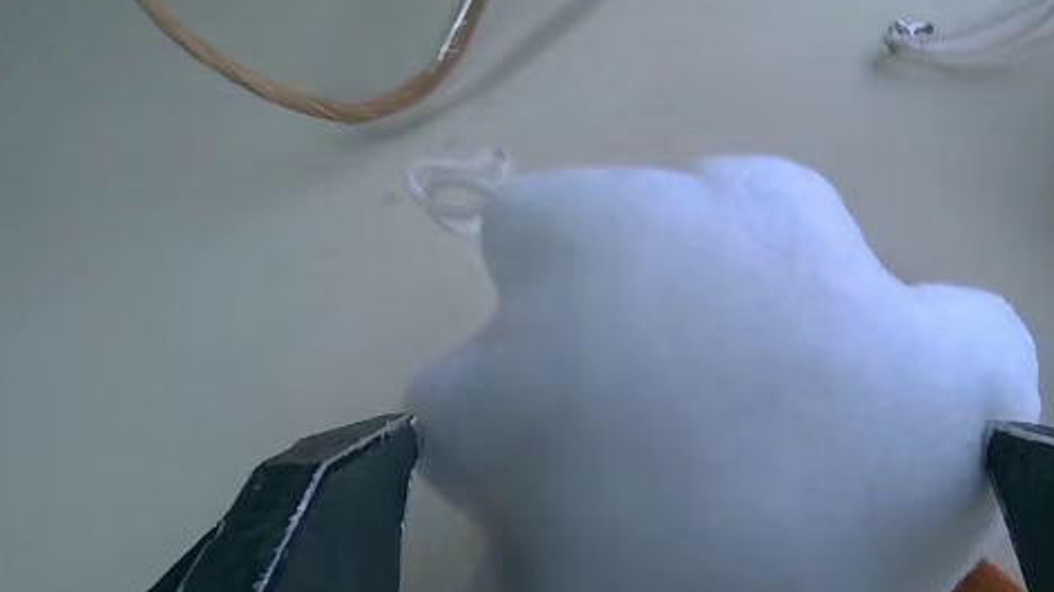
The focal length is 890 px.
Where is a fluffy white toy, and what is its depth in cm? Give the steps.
Location: (706, 432)
Endpoints: (424, 465), (982, 456)
Size in the image = √((982 − 424)² + (465 − 456)²) = 558 px
True size ≈ 6.1 cm
Distance = focal length × true size ÷ size in the image = 890 × 6.1 ÷ 558 = 9.7 cm
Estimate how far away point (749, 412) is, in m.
0.090
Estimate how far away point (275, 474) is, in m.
0.076
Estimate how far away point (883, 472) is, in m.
0.091
